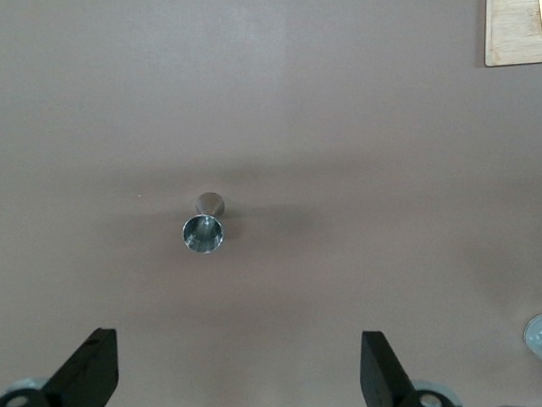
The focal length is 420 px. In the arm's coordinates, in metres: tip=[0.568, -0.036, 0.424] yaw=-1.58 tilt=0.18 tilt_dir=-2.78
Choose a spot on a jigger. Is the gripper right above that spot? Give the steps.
Jigger: at (203, 231)
Where the gripper would land: (240, 147)
Error right in the picture ≈ -0.048 m
Error up in the picture ≈ -0.085 m
Picture right, in the arm's axes = (cos(yaw), sin(yaw)) = (cos(-1.58), sin(-1.58)) = (-0.009, -1.000)
Picture up, in the arm's axes = (-sin(yaw), cos(yaw)) = (1.000, -0.009)
Move = error right × picture right + error up × picture up = -0.048 × (-0.009, -1.000) + (-0.085) × (1.000, -0.009) = (-0.085, 0.049) m
Target = tip + move = (0.568, -0.036) + (-0.085, 0.049) = (0.483, 0.013) m
Distance to move = √((-0.085)² + 0.049²) = 0.098 m
Lined up (within 0.02 m)? 0.098 ≥ 0.02, so no
